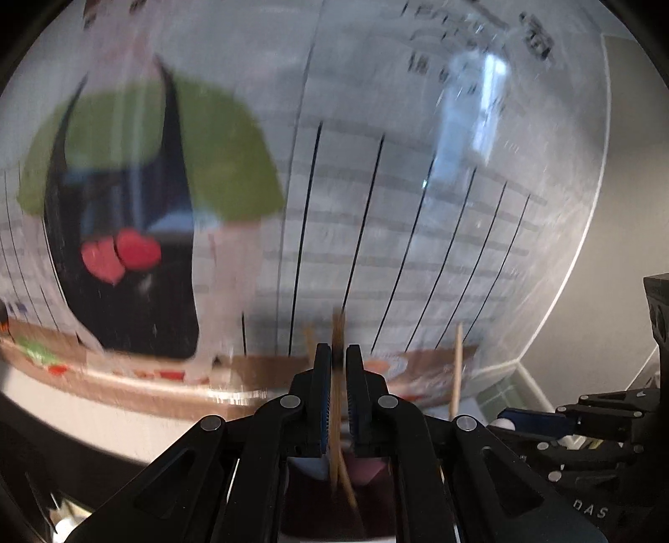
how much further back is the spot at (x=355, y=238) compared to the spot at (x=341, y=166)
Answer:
29mm
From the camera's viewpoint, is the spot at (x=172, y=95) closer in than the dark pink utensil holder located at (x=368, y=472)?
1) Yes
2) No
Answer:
1)
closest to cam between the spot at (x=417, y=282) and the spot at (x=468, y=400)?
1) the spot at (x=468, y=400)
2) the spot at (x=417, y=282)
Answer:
2)
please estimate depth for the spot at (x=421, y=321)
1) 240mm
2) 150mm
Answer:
1)
